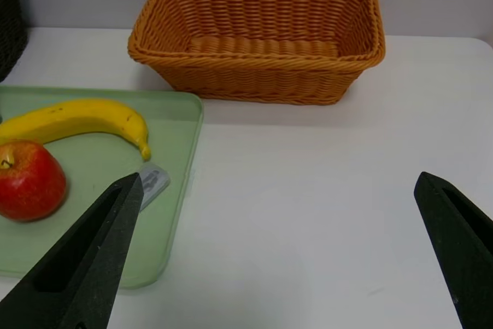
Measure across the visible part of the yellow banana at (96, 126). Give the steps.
Actual size ≈ 16.9 cm
Opposite edges: (8, 119), (148, 131)
Apparent size = √((148 - 8)² + (131 - 119)²) = 141 px
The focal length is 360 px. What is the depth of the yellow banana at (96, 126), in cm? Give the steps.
Depth = focal length · actual size / apparent size = 360 · 16.9 / 141 = 43.1 cm
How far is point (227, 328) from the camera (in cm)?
31.1
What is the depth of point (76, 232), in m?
0.09
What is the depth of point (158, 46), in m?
0.45
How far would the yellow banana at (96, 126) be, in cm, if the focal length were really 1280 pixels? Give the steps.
Depth = focal length · actual size / apparent size = 1280 · 16.9 / 141 = 153.4 cm
